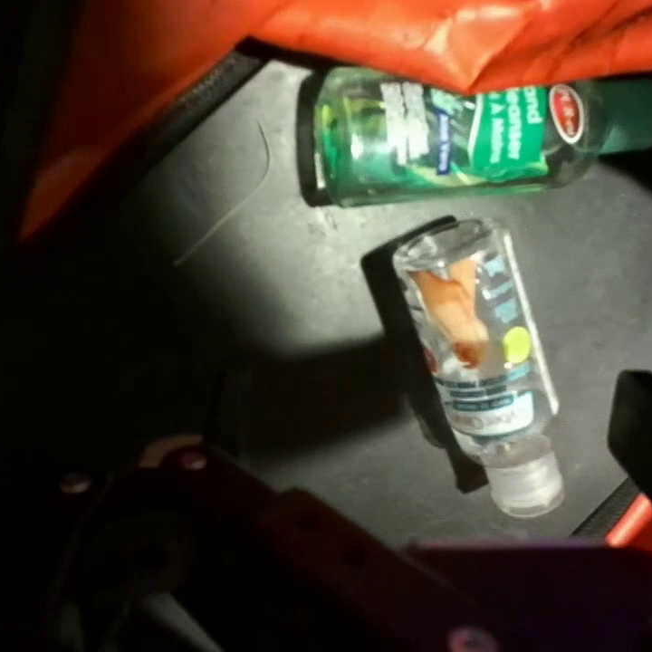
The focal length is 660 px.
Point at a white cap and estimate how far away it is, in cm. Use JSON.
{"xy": [519, 463], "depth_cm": 21.3}
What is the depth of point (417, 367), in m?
0.227
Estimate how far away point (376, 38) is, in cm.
17.0
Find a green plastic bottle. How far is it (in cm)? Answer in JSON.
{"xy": [414, 141], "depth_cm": 18.2}
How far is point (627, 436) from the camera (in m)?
0.154
